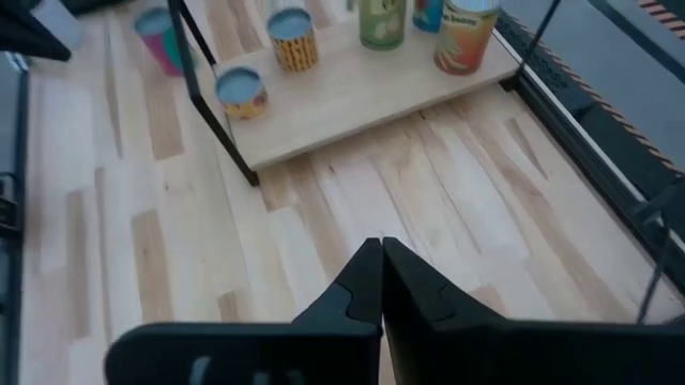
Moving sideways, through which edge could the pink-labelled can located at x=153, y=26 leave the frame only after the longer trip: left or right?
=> right
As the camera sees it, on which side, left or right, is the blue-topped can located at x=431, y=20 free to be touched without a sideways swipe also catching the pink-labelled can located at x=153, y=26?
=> right
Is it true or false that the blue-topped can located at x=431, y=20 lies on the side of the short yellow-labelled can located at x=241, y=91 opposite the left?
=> true
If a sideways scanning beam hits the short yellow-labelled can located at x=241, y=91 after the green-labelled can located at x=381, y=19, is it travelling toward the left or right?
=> left
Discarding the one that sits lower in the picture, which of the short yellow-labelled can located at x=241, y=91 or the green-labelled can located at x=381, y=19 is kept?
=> the green-labelled can
